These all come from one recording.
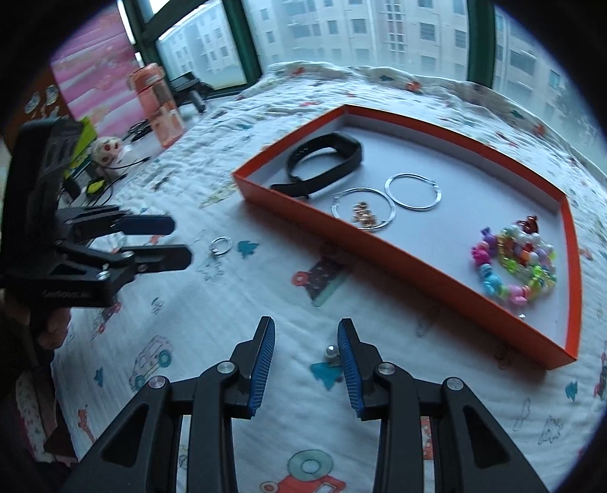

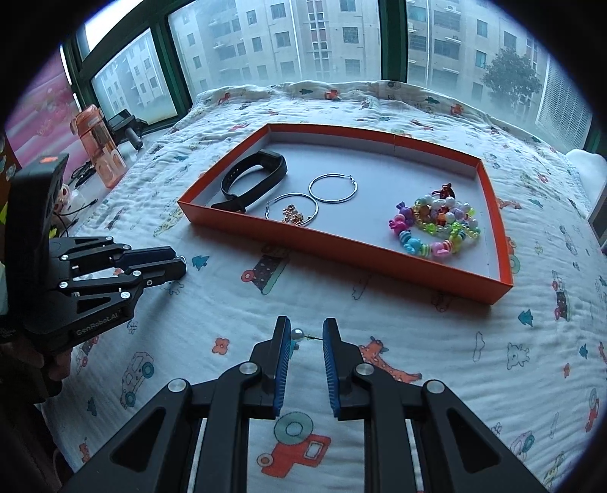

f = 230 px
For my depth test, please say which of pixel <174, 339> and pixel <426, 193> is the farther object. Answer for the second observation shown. Of the pair pixel <174, 339> and pixel <426, 193>, the one farther out is pixel <426, 193>.
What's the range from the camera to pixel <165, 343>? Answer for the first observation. The distance between the lens and pixel <165, 343> is 13.9 cm.
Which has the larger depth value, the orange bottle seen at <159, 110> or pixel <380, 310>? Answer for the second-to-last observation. Measured from the camera, the farther of the orange bottle seen at <159, 110> and pixel <380, 310> is the orange bottle seen at <159, 110>.
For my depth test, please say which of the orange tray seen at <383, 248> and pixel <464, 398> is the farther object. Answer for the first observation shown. Comparing how far the orange tray seen at <383, 248> and pixel <464, 398> are from the camera, the farther is the orange tray seen at <383, 248>.
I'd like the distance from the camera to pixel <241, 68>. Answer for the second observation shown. Pixel <241, 68> lies at roughly 43.9 cm from the camera.
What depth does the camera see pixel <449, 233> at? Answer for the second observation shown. Relative to the camera, pixel <449, 233> sits at a depth of 17.5 cm.
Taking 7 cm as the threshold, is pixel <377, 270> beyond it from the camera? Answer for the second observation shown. Yes
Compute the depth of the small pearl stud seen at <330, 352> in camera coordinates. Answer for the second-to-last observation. Looking through the camera, the small pearl stud seen at <330, 352> is about 12.2 cm away.
